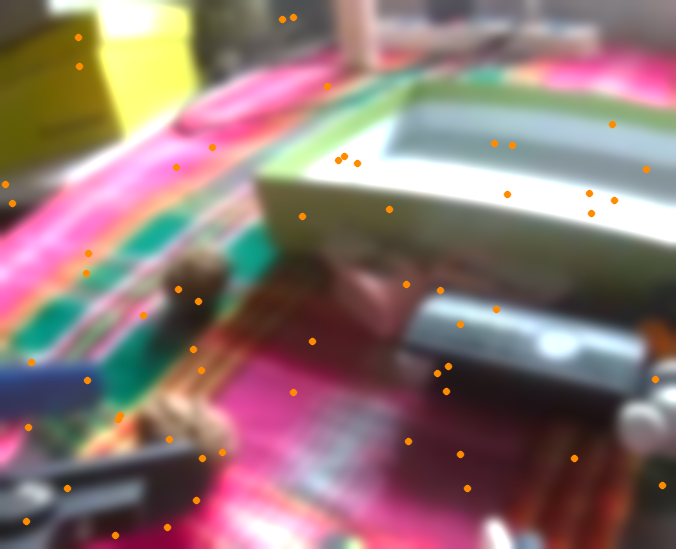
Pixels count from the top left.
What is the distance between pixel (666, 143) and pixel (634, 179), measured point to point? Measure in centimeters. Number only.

3.1

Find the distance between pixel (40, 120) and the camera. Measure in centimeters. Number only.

50.0

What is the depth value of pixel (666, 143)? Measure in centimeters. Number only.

25.3

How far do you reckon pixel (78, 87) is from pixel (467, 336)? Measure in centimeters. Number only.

46.6

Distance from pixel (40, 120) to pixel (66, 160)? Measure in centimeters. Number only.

6.1

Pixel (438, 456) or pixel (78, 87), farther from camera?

pixel (78, 87)

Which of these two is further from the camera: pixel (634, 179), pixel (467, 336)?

pixel (634, 179)

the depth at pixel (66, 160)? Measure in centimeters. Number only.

49.7

